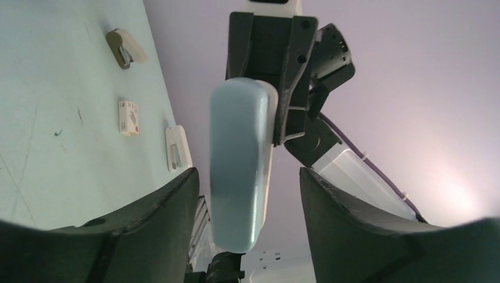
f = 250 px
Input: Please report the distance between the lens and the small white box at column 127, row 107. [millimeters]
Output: 420
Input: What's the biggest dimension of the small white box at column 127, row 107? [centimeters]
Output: 5.8
